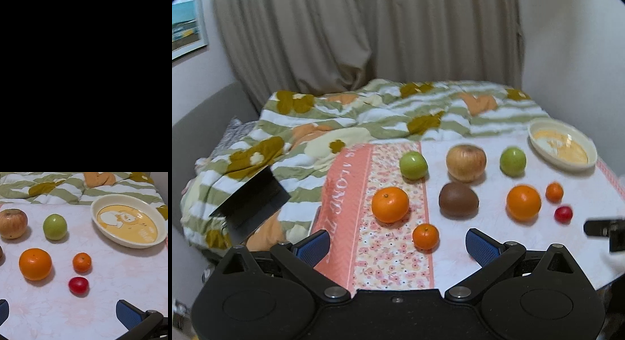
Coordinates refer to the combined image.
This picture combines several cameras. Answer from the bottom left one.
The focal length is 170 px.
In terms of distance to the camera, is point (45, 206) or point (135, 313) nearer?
point (135, 313)

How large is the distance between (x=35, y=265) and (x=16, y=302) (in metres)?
0.074

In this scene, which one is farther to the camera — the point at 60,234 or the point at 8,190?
the point at 8,190

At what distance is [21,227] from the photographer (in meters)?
0.332

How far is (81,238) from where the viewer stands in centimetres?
37.8

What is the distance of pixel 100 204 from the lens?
0.438 meters

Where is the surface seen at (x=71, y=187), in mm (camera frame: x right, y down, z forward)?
(-55, -345, 807)

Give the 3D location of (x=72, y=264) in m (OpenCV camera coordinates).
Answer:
(-0.021, 0.015, 0.314)

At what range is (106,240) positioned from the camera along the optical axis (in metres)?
0.383

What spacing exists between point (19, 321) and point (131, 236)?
0.304 meters

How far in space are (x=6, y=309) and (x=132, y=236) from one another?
0.340m

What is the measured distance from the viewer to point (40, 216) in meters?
0.416

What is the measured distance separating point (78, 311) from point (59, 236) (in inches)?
6.38

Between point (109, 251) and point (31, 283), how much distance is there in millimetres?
175

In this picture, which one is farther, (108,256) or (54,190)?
(54,190)

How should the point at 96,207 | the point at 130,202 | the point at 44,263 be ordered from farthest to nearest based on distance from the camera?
the point at 130,202
the point at 96,207
the point at 44,263

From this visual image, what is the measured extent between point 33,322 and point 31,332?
0.018m

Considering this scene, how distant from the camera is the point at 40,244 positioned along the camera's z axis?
35.5 centimetres

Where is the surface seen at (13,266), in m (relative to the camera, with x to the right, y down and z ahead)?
(-0.137, 0.020, 0.311)

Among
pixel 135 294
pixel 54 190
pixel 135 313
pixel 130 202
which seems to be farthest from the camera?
pixel 54 190

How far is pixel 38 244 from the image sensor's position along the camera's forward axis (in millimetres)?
355

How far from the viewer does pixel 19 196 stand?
31.19 inches

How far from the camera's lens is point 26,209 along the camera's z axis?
1.421 ft
